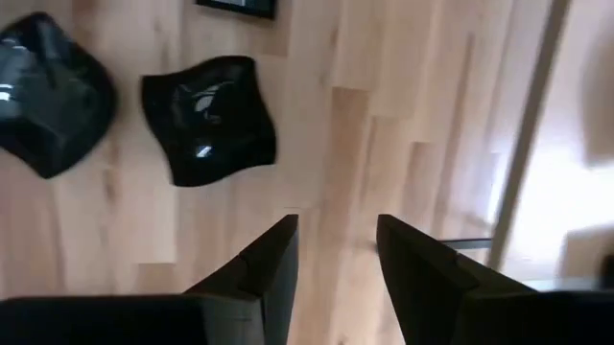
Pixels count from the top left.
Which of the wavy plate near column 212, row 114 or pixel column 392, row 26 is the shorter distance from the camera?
The wavy plate near column 212, row 114.

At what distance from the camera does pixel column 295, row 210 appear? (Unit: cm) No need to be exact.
31 cm.

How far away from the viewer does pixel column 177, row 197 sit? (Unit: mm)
273 mm.

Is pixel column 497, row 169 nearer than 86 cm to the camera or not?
Yes.

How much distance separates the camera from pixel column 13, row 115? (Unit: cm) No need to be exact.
21 cm.

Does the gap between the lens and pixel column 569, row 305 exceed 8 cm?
No.

